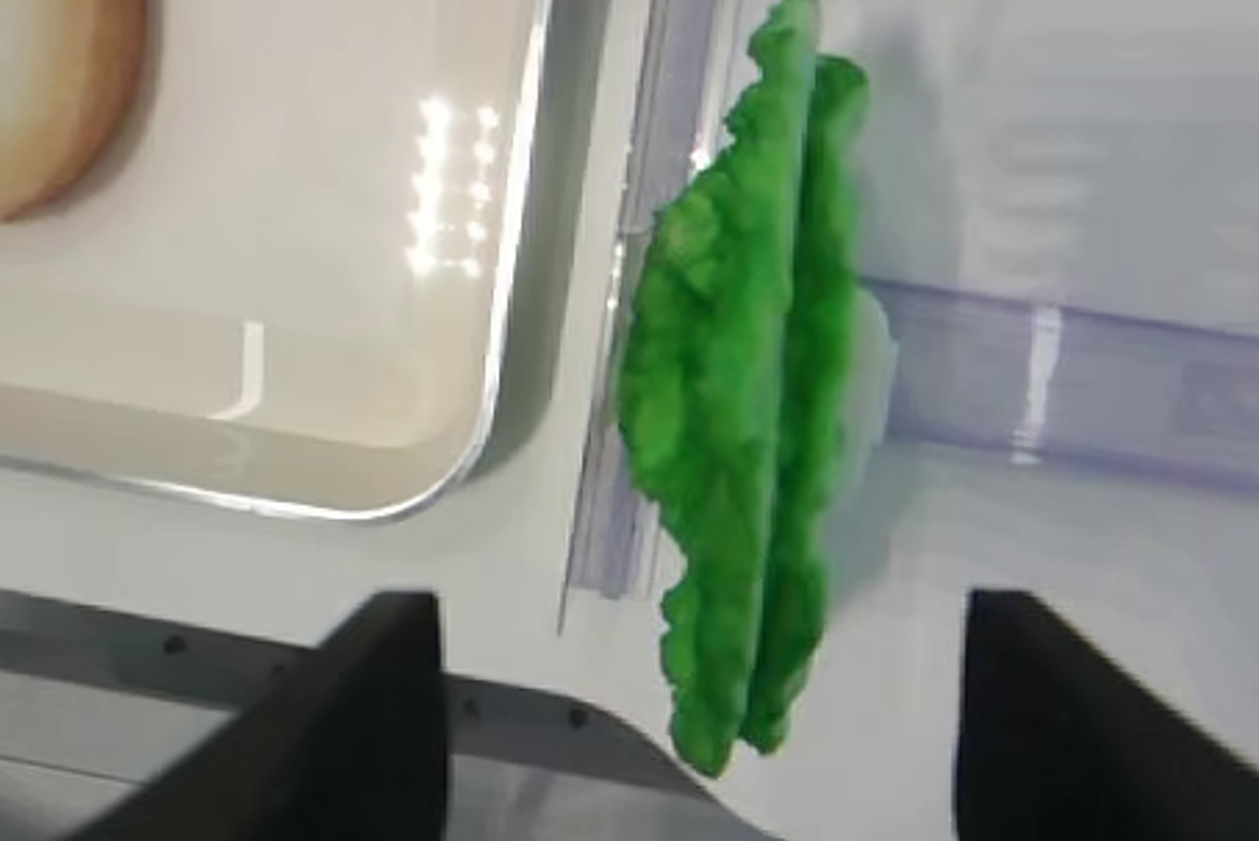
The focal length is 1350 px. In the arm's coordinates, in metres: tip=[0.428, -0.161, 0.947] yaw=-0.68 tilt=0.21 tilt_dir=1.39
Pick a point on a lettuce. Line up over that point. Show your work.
Lettuce: at (750, 403)
Where the gripper would land: (733, 543)
Offset right in the picture ≈ 0.002 m
Offset up in the picture ≈ 0.017 m
Picture right, in the arm's axes = (cos(yaw), sin(yaw)) = (cos(-0.68), sin(-0.68)) = (0.778, -0.629)
Picture up, in the arm's axes = (-sin(yaw), cos(yaw)) = (0.629, 0.778)
Move = offset right · picture right + offset up · picture up = 0.002 · (0.778, -0.629) + 0.017 · (0.629, 0.778) = (0.012, 0.012) m
Goal = tip + move = (0.428, -0.161) + (0.012, 0.012) = (0.440, -0.149) m
Distance to move = √(0.012² + 0.012²) = 0.017 m
Lined up already (within 0.02 m)? 0.017 < 0.02, so yes
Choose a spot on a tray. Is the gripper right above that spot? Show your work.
Tray: at (364, 195)
Where the gripper would land: (733, 543)
Offset right in the picture ≈ -0.088 m
Offset up in the picture ≈ 0.036 m
Picture right, in the arm's axes = (cos(yaw), sin(yaw)) = (cos(-0.68), sin(-0.68)) = (0.778, -0.629)
Picture up, in the arm's axes = (-sin(yaw), cos(yaw)) = (0.629, 0.778)
Move = offset right · picture right + offset up · picture up = -0.088 · (0.778, -0.629) + 0.036 · (0.629, 0.778) = (-0.046, 0.083) m
Goal = tip + move = (0.428, -0.161) + (-0.046, 0.083) = (0.382, -0.078) m
Distance to move = √((-0.046)² + 0.083²) = 0.095 m
Lined up (within 0.02 m)? 0.095 ≥ 0.02, so no
